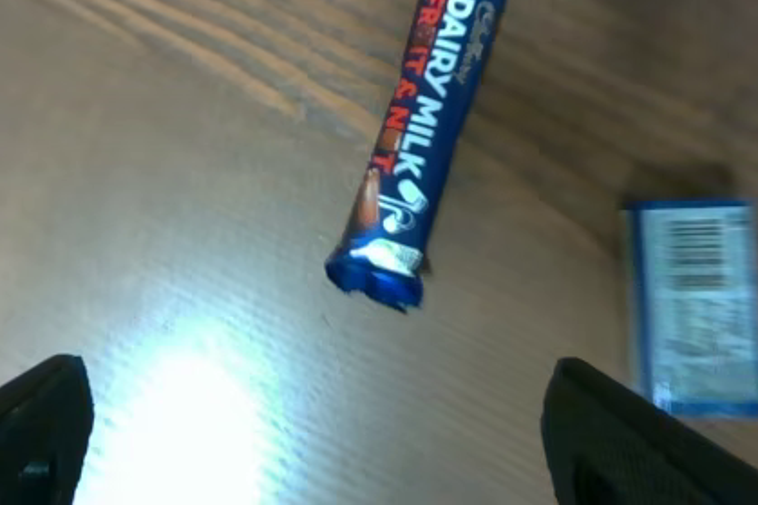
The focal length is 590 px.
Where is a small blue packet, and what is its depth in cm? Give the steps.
Position in the image: (699, 303)
Edges: (693, 198), (702, 418)
Apparent size = sqrt((702 - 693)**2 + (418 - 198)**2) = 220 px
True size ~ 7.8 cm
Depth = focal length * true size / apparent size = 590 * 7.8 / 220 = 20.9 cm
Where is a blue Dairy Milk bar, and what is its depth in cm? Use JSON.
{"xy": [424, 125], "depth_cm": 22.3}
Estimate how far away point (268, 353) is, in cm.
24.5
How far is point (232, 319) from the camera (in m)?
0.247
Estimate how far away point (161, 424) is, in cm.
24.7
